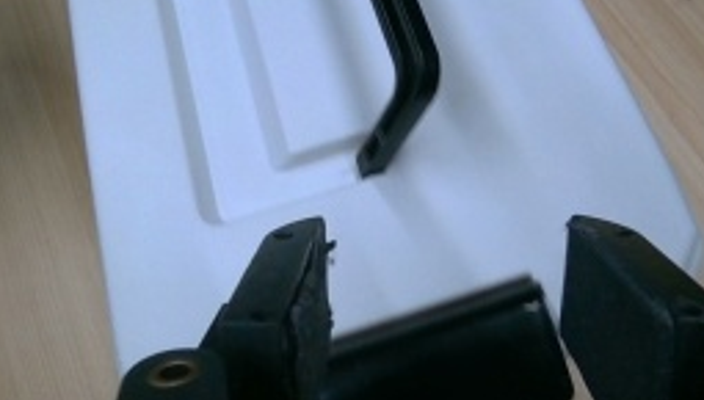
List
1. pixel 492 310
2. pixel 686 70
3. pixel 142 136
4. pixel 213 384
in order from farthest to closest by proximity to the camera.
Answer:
pixel 686 70 → pixel 142 136 → pixel 492 310 → pixel 213 384

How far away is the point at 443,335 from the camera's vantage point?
155 millimetres

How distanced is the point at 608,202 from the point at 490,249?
0.124ft

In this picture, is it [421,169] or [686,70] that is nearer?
[421,169]

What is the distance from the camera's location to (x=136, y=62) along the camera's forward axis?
21.6 cm

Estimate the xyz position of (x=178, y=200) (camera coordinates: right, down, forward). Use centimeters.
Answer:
(-5.4, 0.0, 19.2)

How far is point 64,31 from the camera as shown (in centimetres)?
42.2

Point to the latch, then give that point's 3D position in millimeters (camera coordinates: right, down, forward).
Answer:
(440, 379), at (23, 46, 152)

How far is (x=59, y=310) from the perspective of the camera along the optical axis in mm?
342

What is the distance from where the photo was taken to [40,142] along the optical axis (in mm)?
389

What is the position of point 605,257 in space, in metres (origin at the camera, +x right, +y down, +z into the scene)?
(0.036, 0.008, 0.083)

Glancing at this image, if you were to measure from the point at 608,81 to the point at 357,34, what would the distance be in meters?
0.084

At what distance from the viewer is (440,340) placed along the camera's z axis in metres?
0.155

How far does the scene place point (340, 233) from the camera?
0.180 metres

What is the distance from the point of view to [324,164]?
19.1 centimetres

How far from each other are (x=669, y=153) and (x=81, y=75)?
0.291m

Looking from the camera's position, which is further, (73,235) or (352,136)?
(73,235)

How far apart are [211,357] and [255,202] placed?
12.3 cm
